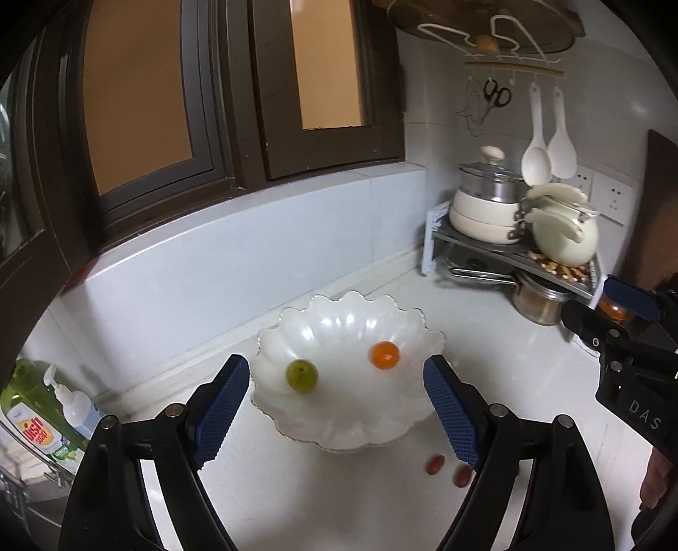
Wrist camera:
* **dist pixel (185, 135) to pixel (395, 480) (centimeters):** 62.3
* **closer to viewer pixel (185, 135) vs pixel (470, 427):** pixel (470, 427)
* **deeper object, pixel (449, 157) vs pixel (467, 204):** pixel (449, 157)
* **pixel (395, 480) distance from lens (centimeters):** 25.1
